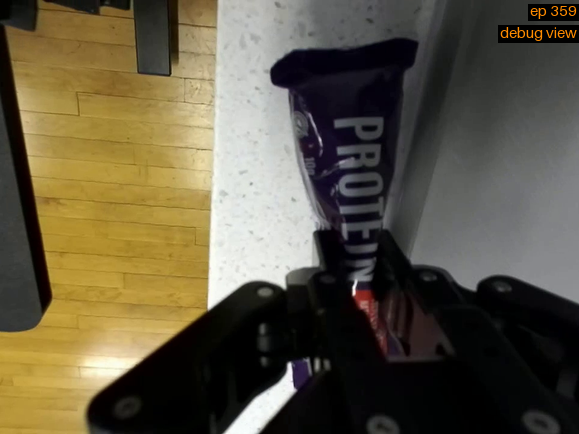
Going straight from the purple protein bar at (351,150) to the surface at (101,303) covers 54 in.
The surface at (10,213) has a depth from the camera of 9 in.
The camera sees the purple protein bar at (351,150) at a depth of 6 in.
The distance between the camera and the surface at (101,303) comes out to 53 in.
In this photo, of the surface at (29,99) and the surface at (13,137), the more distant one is the surface at (29,99).
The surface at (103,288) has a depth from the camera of 52 in.
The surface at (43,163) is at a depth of 44 in.
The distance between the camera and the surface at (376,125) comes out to 5 in.
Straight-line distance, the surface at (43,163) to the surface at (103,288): 16 in.
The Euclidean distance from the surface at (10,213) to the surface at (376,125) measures 8 in.
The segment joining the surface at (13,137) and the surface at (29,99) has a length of 39 in.
